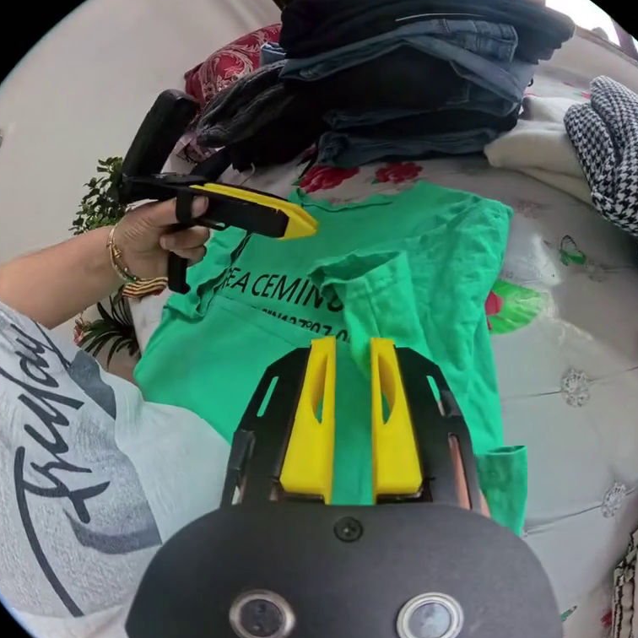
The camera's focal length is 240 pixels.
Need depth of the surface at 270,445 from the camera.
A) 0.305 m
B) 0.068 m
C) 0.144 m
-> B
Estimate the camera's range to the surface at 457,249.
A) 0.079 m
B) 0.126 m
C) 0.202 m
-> C
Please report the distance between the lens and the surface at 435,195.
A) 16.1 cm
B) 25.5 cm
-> B
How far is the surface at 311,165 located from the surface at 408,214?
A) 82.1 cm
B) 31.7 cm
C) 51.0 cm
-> B
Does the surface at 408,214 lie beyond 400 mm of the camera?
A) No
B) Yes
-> A
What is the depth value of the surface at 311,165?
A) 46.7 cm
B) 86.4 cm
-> A
